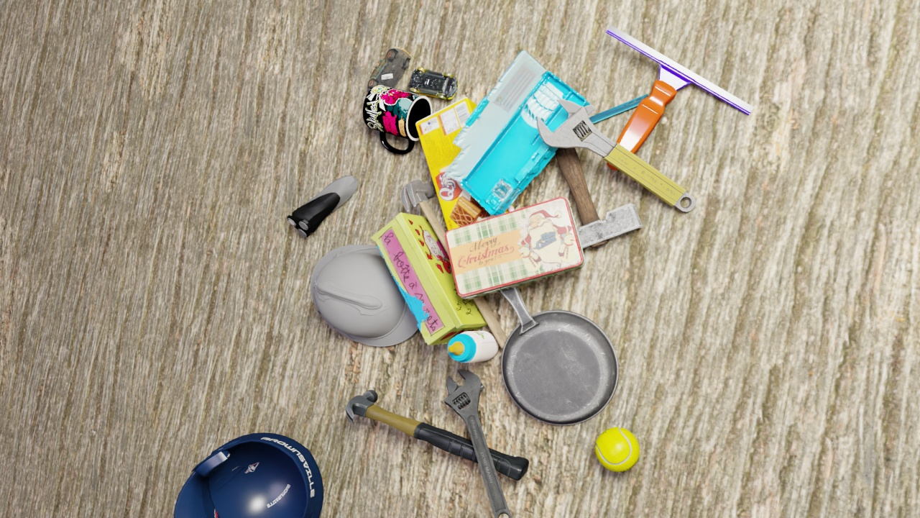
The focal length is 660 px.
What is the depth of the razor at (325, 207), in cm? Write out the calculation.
Edge pixels: (295, 228), (355, 179)
Physical size across the line of sight ≈ 15.1 cm
Size in pixels = sqrt((355 - 295)^2 + (228 - 179)^2) = 77 px
Distance = focal length * physical size / size in pixels = 660 * 15.1 / 77 = 129.4 cm
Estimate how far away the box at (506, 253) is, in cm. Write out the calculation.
Edge pixels: (451, 267), (577, 230)
Physical size across the line of sight ≈ 20.4 cm
Size in pixels = sqrt((577 - 451)^2 + (267 - 230)^2) = 131 px
Distance = focal length * physical size / size in pixels = 660 * 20.4 / 131 = 102.8 cm
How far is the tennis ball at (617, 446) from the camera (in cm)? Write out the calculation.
Edge pixels: (594, 448), (640, 448)
Physical size across the line of sight ≈ 6.9 cm
Size in pixels = 640 - 594 = 46 px
Distance = focal length * physical size / size in pixels = 660 * 6.9 / 46 = 99.0 cm
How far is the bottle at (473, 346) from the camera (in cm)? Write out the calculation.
Edge pixels: (447, 348), (498, 345)
Physical size across the line of sight ≈ 8.3 cm
Size in pixels = sqrt((498 - 447)^2 + (348 - 345)^2) = 51 px
Distance = focal length * physical size / size in pixels = 660 * 8.3 / 51 = 107.4 cm
